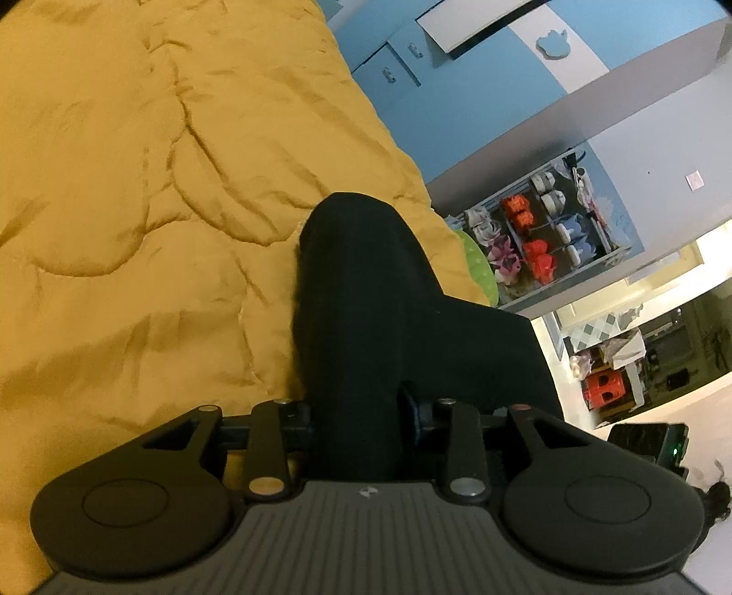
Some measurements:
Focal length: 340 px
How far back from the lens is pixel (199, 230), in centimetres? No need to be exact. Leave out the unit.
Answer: 15
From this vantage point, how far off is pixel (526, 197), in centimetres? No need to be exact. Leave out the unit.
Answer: 139
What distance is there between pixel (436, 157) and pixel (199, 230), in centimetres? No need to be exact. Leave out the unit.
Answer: 134
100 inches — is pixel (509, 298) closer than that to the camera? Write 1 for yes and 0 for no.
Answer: 1
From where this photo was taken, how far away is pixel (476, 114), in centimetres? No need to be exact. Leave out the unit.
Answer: 117
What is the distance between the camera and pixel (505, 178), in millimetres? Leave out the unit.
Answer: 1510
